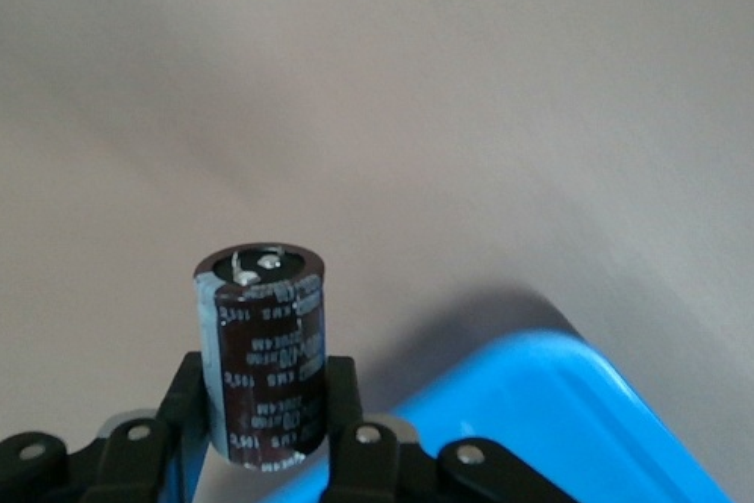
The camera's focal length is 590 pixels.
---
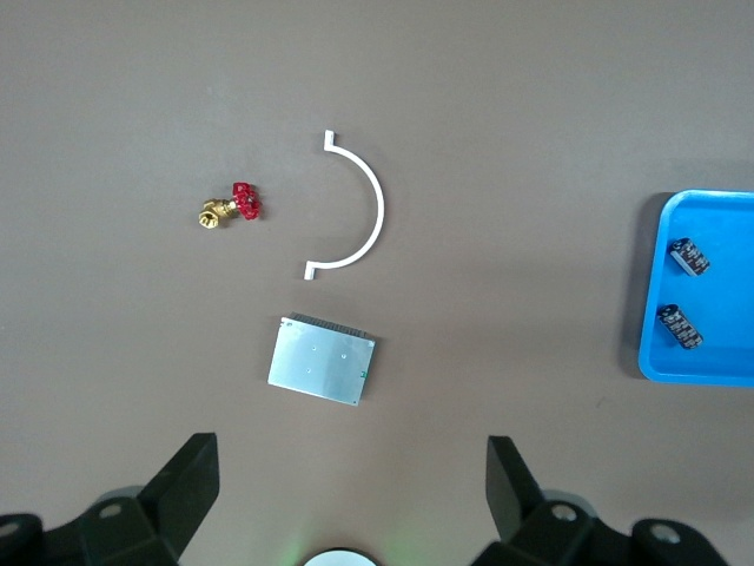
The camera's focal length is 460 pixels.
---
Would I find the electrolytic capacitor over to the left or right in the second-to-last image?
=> left
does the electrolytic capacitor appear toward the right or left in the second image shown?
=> right
